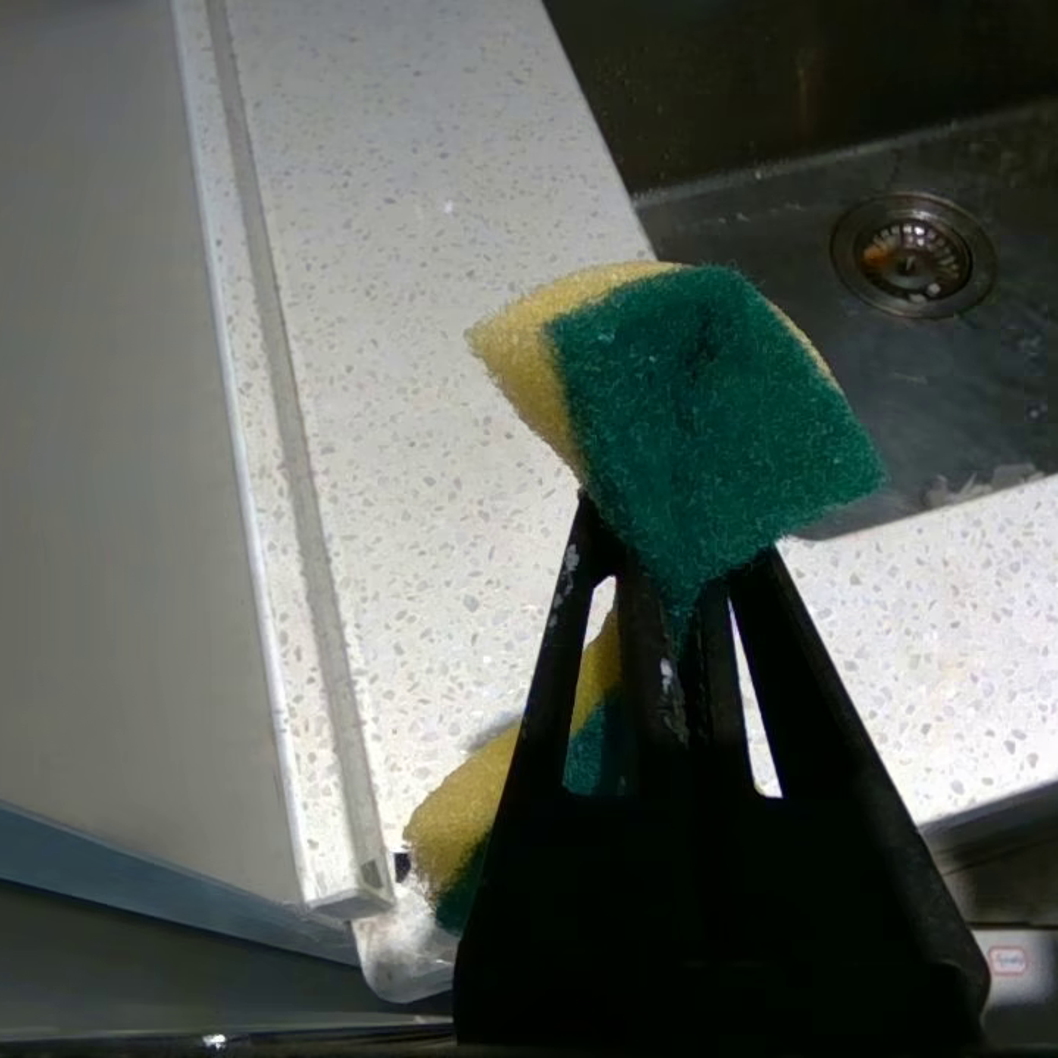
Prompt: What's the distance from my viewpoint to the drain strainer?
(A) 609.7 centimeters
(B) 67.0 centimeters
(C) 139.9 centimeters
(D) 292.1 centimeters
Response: B

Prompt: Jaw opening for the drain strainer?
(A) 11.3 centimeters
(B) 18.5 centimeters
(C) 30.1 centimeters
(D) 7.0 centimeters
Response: A

